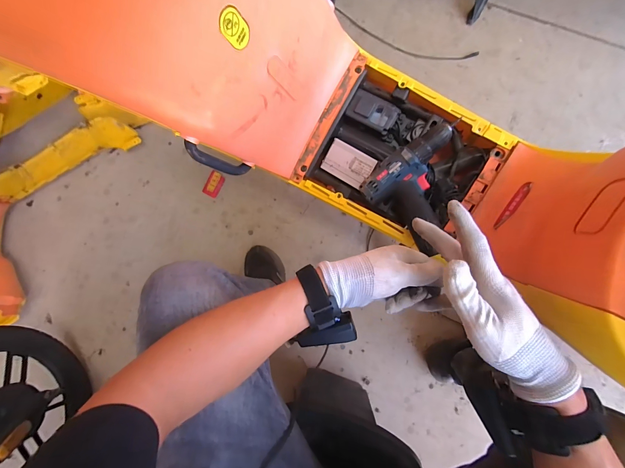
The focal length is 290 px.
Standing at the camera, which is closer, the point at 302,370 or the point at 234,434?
the point at 234,434

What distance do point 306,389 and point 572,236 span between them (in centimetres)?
55.8

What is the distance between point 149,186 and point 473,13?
42.92 inches

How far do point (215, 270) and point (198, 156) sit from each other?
0.611ft

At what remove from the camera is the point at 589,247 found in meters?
0.265

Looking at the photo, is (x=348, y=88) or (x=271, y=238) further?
(x=271, y=238)

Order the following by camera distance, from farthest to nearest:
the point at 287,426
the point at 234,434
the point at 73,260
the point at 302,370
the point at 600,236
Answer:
the point at 73,260 → the point at 302,370 → the point at 287,426 → the point at 234,434 → the point at 600,236

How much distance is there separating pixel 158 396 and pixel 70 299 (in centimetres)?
86.3

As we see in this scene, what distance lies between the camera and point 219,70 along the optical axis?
14.29 inches

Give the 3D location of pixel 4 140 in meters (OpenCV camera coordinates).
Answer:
(-0.986, -0.299, 0.918)

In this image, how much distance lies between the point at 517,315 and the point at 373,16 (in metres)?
0.980

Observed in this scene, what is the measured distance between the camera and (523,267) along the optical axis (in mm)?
359

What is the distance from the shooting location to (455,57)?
2.781ft

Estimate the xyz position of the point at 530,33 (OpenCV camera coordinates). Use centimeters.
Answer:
(64.0, -59.1, 84.2)

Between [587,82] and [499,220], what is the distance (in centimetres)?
72.0

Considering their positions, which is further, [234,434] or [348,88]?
[348,88]

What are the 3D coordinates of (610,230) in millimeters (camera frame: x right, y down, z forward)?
(260, -3, 250)

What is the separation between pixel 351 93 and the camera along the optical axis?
56.6 cm

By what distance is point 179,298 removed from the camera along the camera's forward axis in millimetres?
320

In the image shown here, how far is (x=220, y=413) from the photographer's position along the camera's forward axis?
323mm

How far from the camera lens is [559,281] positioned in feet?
0.962

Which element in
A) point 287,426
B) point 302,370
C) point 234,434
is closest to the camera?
point 234,434

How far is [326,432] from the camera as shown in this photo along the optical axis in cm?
43.6
